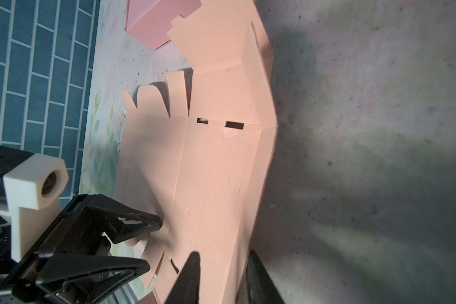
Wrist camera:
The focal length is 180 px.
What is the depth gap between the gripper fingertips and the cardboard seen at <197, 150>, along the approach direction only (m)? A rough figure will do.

roughly 0.10 meters

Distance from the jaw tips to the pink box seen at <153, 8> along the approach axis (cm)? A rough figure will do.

roughly 17 centimeters

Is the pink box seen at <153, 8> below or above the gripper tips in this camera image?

above

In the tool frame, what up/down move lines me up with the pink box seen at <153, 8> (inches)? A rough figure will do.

up 5 inches

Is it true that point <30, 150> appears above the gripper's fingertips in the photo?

yes

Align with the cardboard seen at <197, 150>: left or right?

left

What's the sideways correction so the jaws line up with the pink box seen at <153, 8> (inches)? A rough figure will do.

left 3 inches

